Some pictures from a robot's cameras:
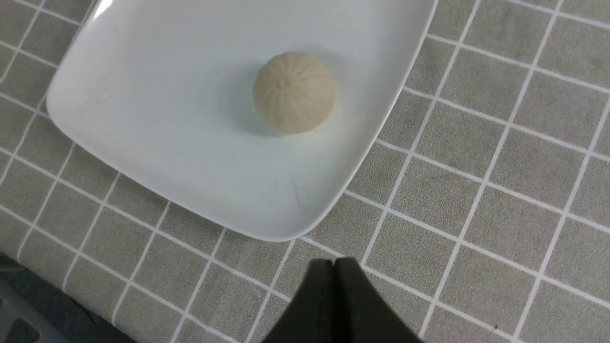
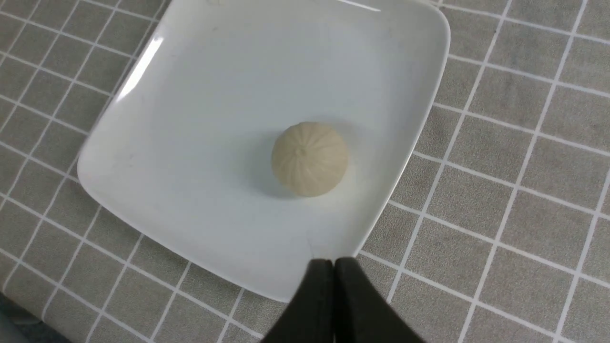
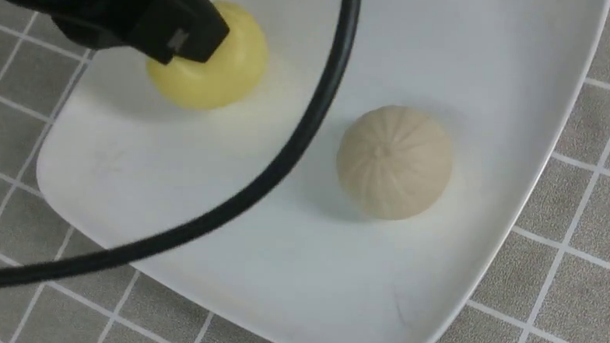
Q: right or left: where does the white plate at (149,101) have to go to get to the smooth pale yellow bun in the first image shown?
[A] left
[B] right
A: [B] right
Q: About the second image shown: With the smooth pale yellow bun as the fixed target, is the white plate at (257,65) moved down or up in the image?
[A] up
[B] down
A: [B] down
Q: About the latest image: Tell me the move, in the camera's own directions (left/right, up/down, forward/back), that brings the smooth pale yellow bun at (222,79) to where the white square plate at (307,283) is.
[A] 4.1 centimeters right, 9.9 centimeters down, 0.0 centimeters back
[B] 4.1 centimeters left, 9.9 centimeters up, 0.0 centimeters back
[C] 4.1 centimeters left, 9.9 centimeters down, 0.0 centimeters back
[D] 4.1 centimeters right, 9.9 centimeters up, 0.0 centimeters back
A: [A] 4.1 centimeters right, 9.9 centimeters down, 0.0 centimeters back
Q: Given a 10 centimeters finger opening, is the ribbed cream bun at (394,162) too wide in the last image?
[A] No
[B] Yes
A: [A] No
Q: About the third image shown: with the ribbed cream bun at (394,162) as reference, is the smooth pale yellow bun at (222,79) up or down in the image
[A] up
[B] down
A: [A] up
